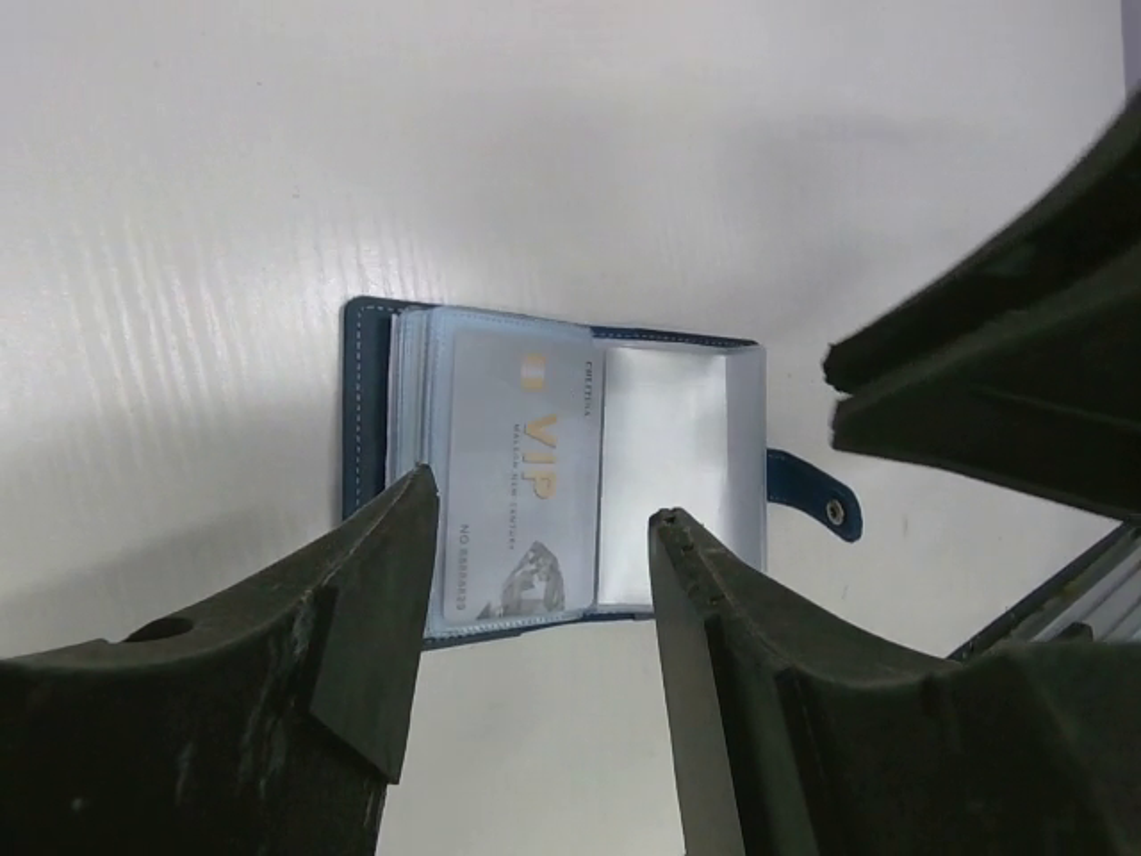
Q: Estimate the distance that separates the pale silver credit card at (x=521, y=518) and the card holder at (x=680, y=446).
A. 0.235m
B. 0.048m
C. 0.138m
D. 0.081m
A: D. 0.081m
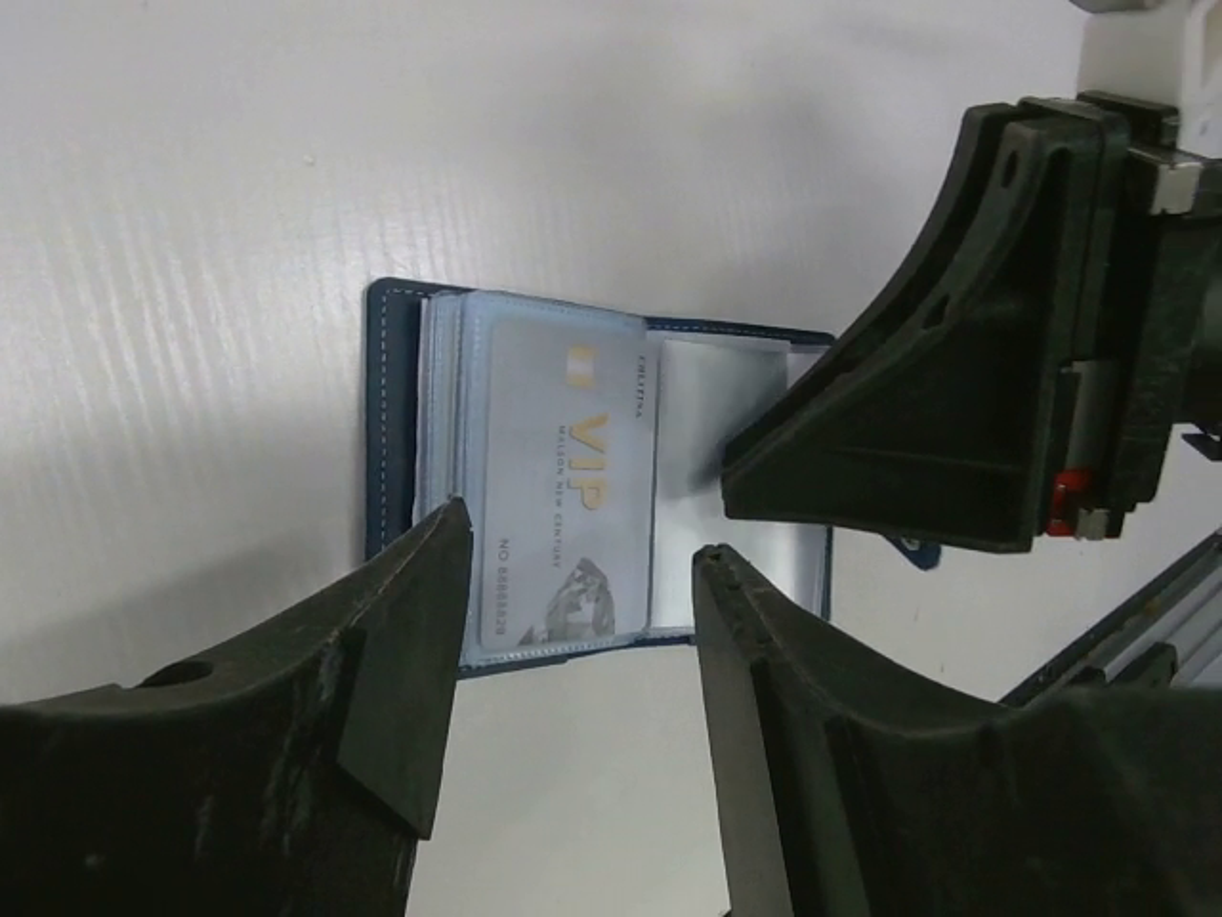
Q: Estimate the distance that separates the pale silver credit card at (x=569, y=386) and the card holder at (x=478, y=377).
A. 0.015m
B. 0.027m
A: B. 0.027m
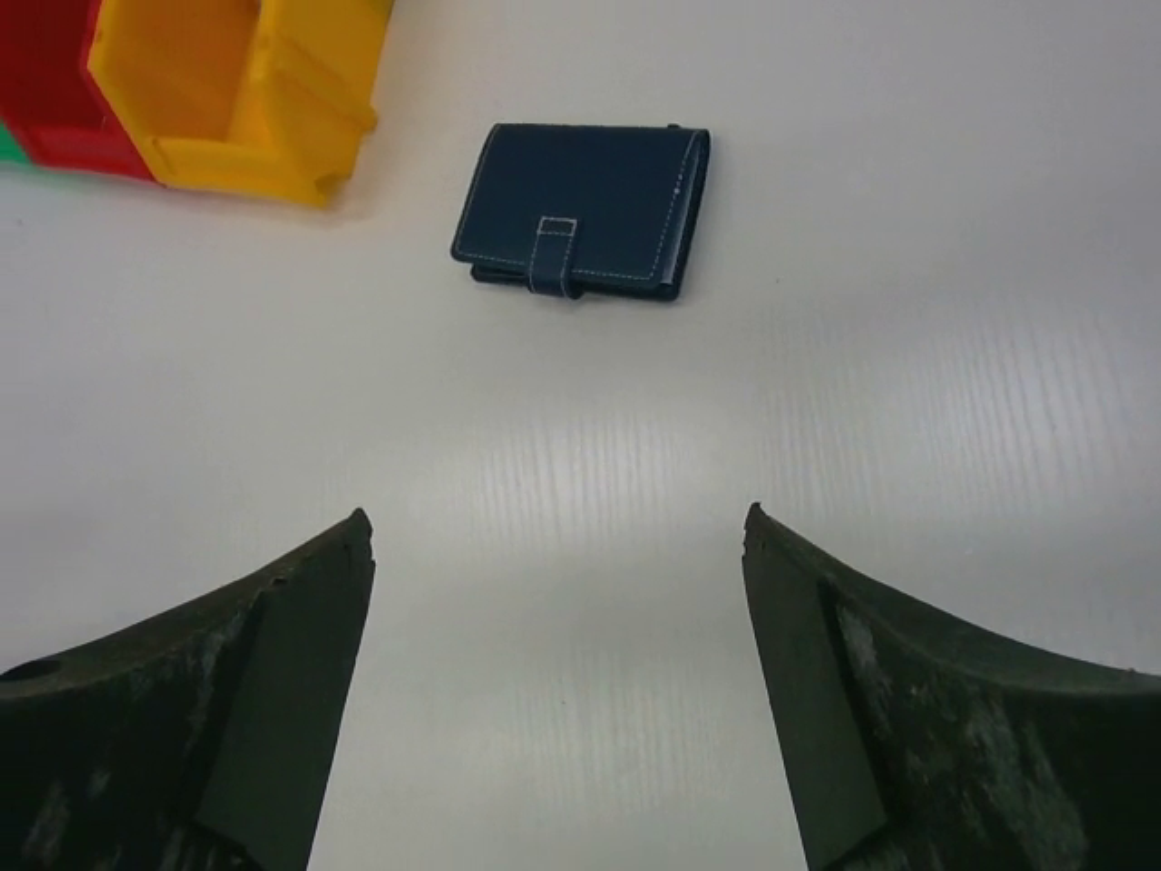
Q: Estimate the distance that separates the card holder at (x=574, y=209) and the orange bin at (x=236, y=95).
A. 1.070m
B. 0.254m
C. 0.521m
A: B. 0.254m
